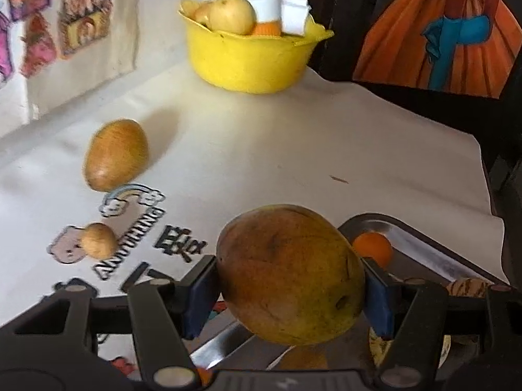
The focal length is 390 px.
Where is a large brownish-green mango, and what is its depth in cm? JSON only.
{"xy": [290, 275], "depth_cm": 11.7}
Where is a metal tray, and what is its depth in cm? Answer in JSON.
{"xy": [420, 251], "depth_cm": 32.6}
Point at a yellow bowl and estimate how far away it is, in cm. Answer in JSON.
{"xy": [256, 59], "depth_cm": 46.6}
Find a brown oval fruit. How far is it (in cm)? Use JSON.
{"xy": [115, 161], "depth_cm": 29.8}
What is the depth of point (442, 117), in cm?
110.4
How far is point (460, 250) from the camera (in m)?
0.346
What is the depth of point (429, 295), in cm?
9.5
